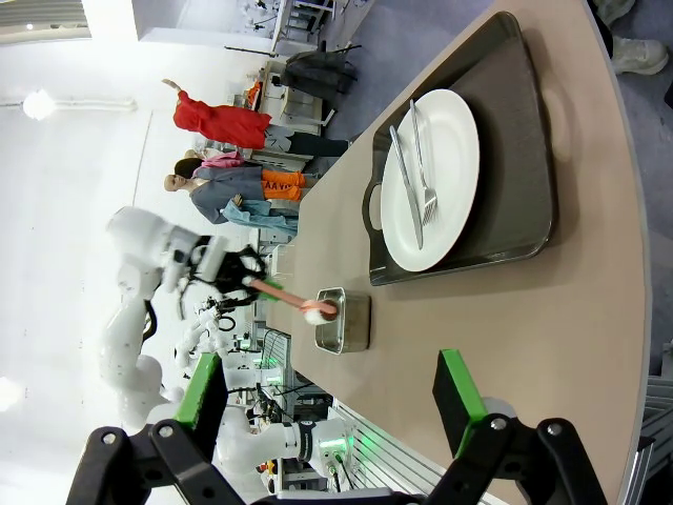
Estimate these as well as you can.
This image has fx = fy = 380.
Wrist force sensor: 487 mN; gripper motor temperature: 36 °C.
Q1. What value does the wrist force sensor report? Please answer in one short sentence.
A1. The wrist force sensor reports 487 mN.

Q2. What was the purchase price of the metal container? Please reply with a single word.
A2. Unknown

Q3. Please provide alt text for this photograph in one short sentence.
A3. A sideways view of a robotics workspace, with tableware on a table, white robot arms and clothed mannequins in the background.

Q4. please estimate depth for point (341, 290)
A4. I'd say 703 millimetres.

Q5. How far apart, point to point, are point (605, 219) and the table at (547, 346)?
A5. Roughly 129 millimetres.

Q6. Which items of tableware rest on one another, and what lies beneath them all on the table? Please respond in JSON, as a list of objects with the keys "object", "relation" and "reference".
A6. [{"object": "knife", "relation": "on", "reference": "plate"}, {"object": "fork", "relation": "on", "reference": "plate"}, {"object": "plate", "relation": "on", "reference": "tray"}, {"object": "tray", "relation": "on", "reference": "table"}]

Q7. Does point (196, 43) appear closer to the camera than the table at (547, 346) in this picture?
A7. No.

